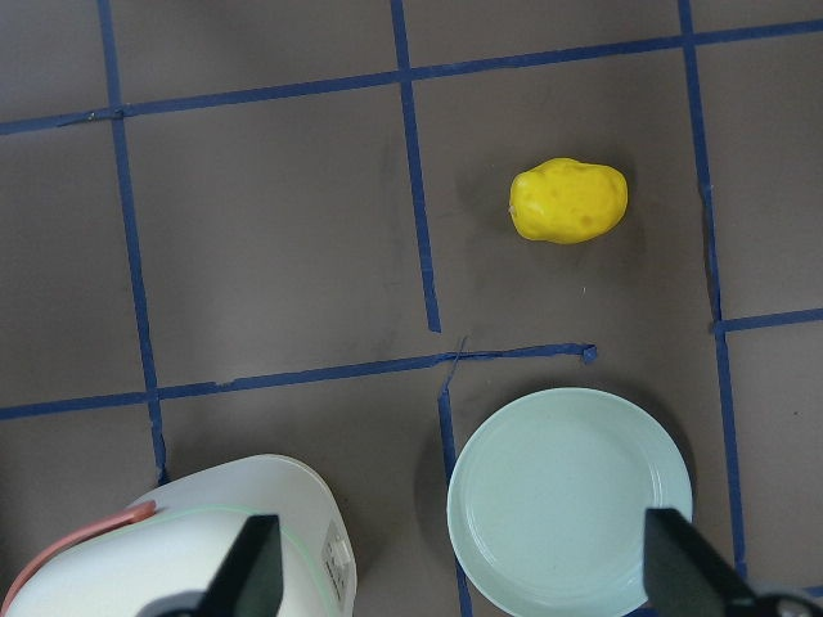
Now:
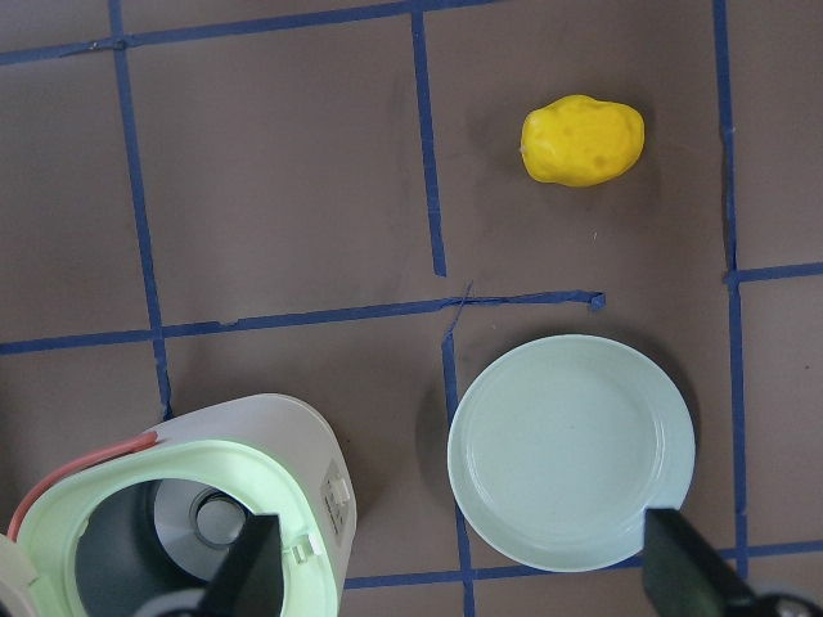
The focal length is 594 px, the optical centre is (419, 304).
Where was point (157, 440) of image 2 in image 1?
[156, 509]
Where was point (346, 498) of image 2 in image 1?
[346, 560]
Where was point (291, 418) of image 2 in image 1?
[290, 480]
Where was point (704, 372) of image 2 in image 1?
[696, 420]
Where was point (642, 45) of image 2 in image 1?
[621, 109]
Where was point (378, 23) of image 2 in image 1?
[370, 92]
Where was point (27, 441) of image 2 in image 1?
[18, 509]
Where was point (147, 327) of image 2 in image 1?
[142, 389]
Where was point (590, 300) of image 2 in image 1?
[582, 352]
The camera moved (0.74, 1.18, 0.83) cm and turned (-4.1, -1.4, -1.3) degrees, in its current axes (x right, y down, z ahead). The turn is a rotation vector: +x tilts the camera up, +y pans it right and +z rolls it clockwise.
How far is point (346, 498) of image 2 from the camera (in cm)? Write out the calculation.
Match in image 1: (346, 560)
Lens distortion: small
Corrected for the turn = (346, 560) rotated by (4.1, 1.4, 1.3) degrees = (357, 509)
Disparity in x = 357 − 346 = 11 px
Pixels from centre = 357 − 419 = -62 px
Depth = (focal length × move right − pixels from centre × move ahead) / disparity = (594 × 0.74 − (-62) × 0.83) / 11 = (439.56 − (-51.46)) / 11 = 491.02 / 11 = 44.6 cm
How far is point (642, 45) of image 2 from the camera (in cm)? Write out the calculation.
Match in image 1: (621, 109)
Lens distortion: small
Corrected for the turn = (621, 109) rotated by (4.1, 1.4, 1.3) degrees = (648, 64)
Disparity in y = 64 − 45 = 19 px
Pixels from centre = 64 − 304 = -240 px
Depth = (focal length × move down − pixels from centre × move ahead) / disparity = (594 × 1.18 − (-240) × 0.83) / 19 = (700.92 − (-199.2)) / 19 = 900.12 / 19 = 47.4 cm
